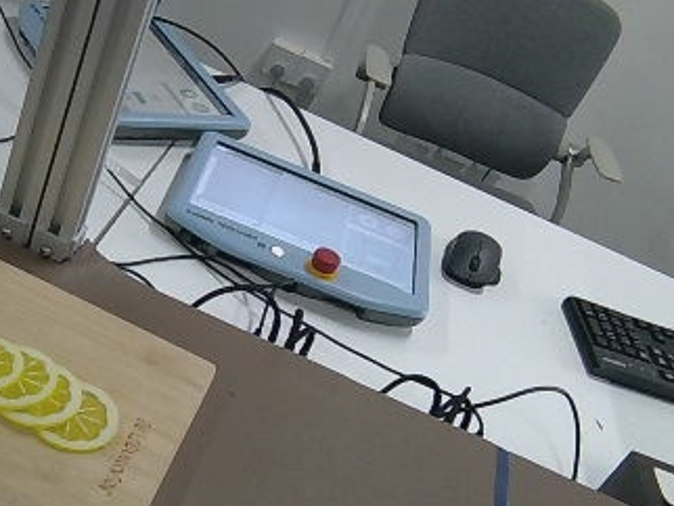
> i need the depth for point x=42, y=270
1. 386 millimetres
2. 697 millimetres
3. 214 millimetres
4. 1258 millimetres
2
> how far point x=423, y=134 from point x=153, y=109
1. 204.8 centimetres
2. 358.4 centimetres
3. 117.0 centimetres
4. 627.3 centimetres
3
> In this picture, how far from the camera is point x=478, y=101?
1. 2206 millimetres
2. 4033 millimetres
1
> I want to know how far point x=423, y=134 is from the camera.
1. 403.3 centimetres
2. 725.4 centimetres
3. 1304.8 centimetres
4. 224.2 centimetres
4
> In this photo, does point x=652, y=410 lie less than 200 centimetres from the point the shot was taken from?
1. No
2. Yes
2
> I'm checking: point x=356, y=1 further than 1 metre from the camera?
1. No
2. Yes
2
